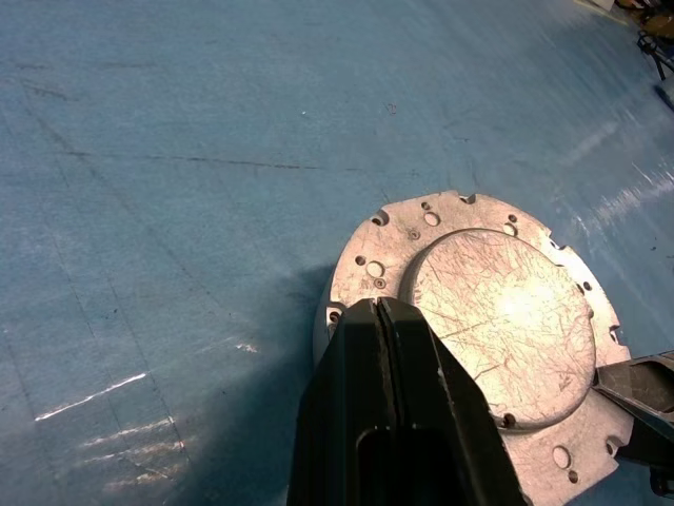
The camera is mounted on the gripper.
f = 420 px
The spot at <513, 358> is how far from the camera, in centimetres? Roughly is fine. The camera is 11 cm from the spot at <513, 358>.
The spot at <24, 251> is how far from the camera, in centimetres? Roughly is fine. The camera is 11 cm from the spot at <24, 251>.
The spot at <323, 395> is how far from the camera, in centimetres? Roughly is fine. The camera is 7 cm from the spot at <323, 395>.
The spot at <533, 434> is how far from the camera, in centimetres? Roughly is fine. The camera is 10 cm from the spot at <533, 434>.
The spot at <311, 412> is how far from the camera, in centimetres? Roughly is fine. The camera is 7 cm from the spot at <311, 412>.
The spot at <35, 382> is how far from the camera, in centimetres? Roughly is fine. The camera is 10 cm from the spot at <35, 382>.
